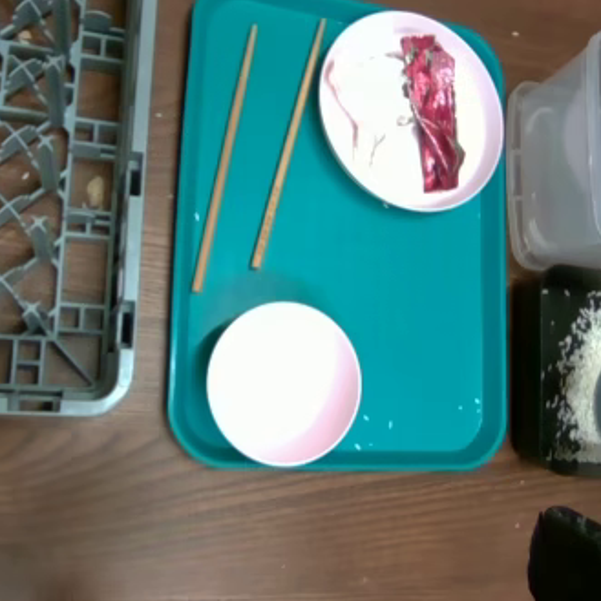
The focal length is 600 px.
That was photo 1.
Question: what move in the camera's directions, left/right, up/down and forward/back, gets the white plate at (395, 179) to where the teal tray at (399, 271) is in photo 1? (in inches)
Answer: right by 0.1, down by 3.2 and back by 0.1

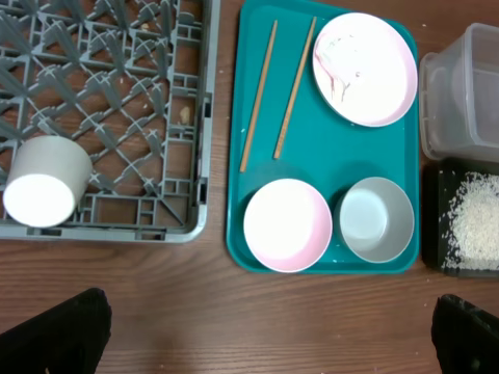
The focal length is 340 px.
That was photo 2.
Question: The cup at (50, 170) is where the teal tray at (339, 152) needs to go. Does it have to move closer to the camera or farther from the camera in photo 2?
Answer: closer

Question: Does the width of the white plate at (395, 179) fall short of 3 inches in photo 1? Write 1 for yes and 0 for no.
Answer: 0

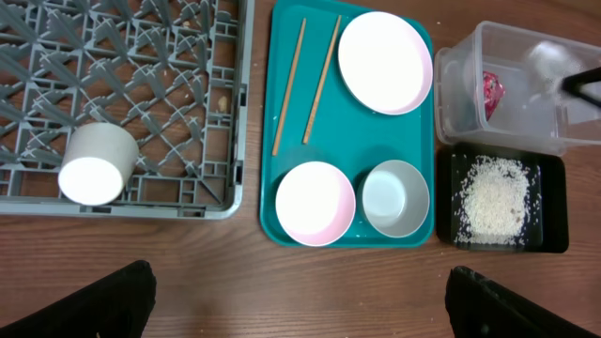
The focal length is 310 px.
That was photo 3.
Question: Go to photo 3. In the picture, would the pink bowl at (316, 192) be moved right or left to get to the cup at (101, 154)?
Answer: left

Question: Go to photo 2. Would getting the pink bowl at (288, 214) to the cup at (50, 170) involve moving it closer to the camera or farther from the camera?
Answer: closer

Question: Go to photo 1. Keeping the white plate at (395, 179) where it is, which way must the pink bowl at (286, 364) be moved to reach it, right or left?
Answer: right

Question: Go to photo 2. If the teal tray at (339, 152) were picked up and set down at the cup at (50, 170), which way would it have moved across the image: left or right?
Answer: left

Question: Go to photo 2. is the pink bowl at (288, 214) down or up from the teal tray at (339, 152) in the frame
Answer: down

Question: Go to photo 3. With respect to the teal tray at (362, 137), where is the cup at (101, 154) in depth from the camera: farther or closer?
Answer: closer

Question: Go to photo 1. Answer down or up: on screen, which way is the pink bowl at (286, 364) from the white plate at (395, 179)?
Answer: down

